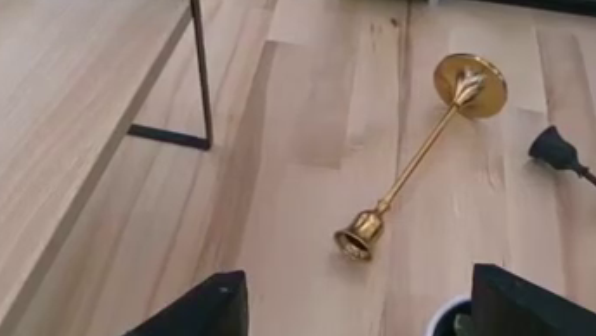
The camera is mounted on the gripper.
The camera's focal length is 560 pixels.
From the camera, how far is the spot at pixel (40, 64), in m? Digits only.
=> 0.317
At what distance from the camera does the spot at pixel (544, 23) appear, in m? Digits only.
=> 0.607
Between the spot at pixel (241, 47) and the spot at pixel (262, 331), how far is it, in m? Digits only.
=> 0.293
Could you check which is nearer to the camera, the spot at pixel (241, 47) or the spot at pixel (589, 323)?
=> spot at pixel (589, 323)
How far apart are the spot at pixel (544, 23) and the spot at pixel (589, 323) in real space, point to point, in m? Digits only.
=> 0.603
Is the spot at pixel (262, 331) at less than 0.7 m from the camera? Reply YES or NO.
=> YES
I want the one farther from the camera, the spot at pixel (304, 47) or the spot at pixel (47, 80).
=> spot at pixel (304, 47)
